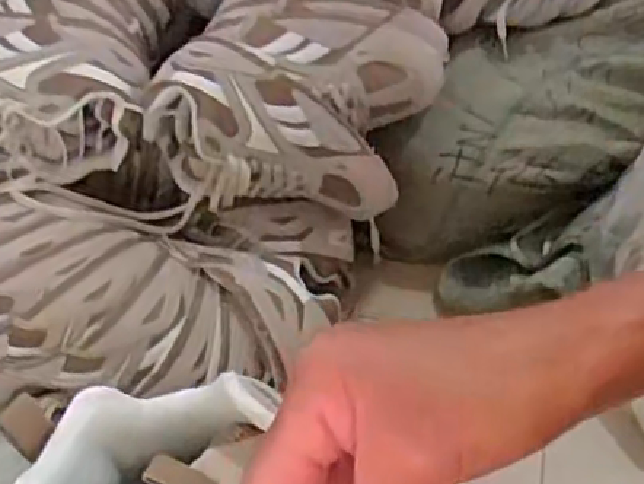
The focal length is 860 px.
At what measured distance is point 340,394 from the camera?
0.23 meters

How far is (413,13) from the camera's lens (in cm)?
81.9

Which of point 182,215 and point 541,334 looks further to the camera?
point 182,215

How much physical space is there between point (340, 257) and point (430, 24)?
0.816 feet

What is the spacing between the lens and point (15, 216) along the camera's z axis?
77.4 centimetres

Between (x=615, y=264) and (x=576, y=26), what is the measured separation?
0.29 metres

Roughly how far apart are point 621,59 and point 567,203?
6.68 inches

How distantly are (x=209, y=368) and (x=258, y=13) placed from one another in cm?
31.5

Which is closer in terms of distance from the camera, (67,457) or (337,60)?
(67,457)

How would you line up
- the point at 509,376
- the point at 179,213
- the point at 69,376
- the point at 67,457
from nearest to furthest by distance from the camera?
the point at 509,376, the point at 67,457, the point at 69,376, the point at 179,213

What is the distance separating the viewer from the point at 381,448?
0.23 meters

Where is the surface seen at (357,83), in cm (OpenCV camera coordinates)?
(3.3, -14.4, 78.6)

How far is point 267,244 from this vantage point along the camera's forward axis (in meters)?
0.84

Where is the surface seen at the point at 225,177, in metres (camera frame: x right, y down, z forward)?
(-0.086, -0.058, 0.769)

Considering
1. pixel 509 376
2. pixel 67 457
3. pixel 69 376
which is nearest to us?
pixel 509 376

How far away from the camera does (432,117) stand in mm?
864

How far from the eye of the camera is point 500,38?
903 millimetres

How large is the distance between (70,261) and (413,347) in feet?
1.83

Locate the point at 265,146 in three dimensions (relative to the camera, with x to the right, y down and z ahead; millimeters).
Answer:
(-49, -84, 762)

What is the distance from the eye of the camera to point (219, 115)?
0.75 metres

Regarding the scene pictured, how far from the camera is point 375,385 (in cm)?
23.2

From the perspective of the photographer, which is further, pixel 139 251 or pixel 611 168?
pixel 611 168

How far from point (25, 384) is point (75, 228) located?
0.472 feet
